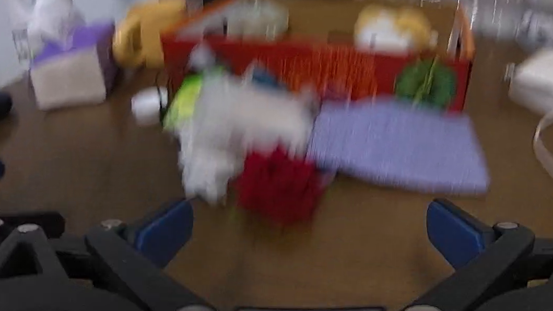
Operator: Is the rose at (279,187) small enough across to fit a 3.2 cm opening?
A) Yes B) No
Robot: B
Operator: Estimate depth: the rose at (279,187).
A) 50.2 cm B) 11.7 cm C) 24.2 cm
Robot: C
